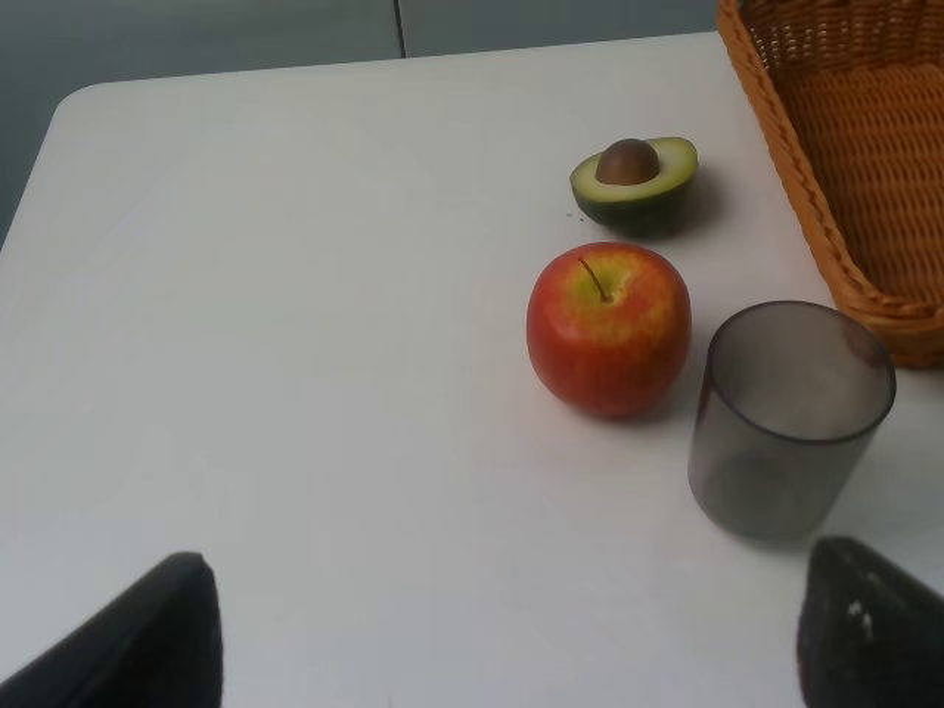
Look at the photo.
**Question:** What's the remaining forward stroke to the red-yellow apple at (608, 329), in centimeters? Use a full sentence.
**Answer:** In the pointing direction, the distance still to close between the jaws and the red-yellow apple at (608, 329) is 27.0 centimeters.

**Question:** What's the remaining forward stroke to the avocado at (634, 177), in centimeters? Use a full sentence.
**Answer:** In the pointing direction, the distance still to close between the jaws and the avocado at (634, 177) is 39.4 centimeters.

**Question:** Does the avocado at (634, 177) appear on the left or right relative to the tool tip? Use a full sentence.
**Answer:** In this image, the avocado at (634, 177) sits on the gripper's right.

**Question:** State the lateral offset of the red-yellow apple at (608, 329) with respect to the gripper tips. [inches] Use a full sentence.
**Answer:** Relative to the jaws, the side-to-side position of the red-yellow apple at (608, 329) is 2.2 inches to the right.

